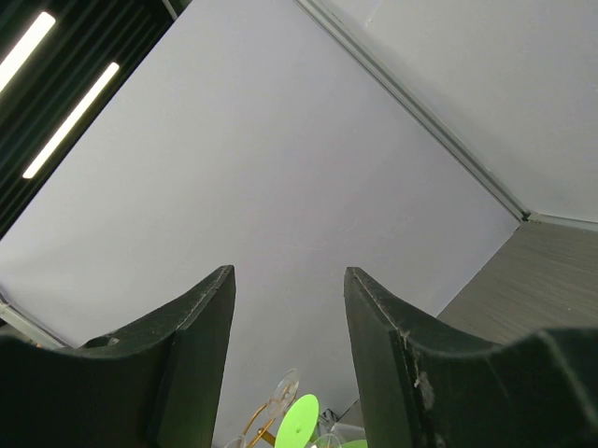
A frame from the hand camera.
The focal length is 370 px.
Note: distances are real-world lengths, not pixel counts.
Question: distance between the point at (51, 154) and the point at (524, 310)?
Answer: 3383 mm

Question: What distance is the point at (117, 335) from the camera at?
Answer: 79 mm

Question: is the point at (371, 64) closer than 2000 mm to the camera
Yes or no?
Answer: yes

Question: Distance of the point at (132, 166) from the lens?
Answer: 865 mm

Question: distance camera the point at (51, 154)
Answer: 2950 mm

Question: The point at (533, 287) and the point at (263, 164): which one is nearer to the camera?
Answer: the point at (533, 287)

